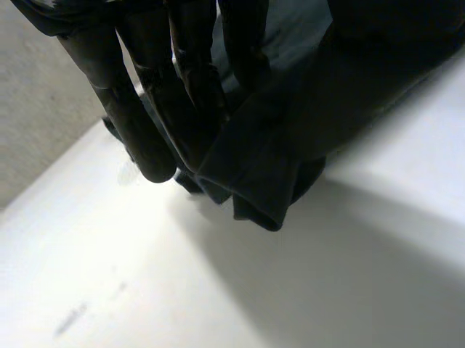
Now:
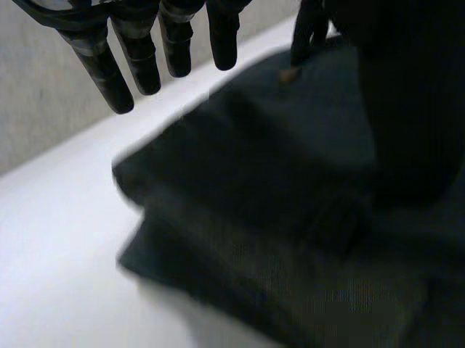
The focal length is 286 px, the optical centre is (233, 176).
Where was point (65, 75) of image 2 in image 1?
[68, 75]
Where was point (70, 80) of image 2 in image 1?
[74, 79]
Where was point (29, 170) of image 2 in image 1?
[60, 164]
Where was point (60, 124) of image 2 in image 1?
[75, 121]
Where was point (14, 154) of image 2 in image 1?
[42, 156]
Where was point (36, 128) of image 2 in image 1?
[55, 129]
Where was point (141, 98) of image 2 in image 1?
[139, 82]
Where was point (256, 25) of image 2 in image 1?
out of view
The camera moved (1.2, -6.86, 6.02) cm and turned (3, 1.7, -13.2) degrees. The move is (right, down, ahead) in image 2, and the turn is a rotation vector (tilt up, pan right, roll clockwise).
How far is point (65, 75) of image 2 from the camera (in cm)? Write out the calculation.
Match in image 1: (68, 75)
Lens distortion: small
Corrected for the turn = (68, 75) rotated by (-3, -1.7, 13.2) degrees = (86, 54)
Disparity in x = 86 − 65 = 21 px
Pixels from centre = 86 − 233 = -147 px
Depth = (focal length × move right − pixels from centre × move ahead) / disparity = (286 × 1.2 − (-147) × 6.02) / 21 = (343.2 − (-884.94)) / 21 = 1228.14 / 21 = 58.5 cm
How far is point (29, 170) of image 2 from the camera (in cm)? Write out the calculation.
Match in image 1: (60, 164)
Lens distortion: small
Corrected for the turn = (60, 164) rotated by (-3, -1.7, 13.2) degrees = (55, 138)
Disparity in y = 138 − 170 = -32 px
Pixels from centre = 138 − 176 = -38 px
Depth = (focal length × move down − pixels from centre × move ahead) / disparity = (286 × (-6.86) − (-38) × 6.02) / (-32) = (-1961.96 − (-228.76)) / (-32) = -1733.2 / (-32) = 54.2 cm
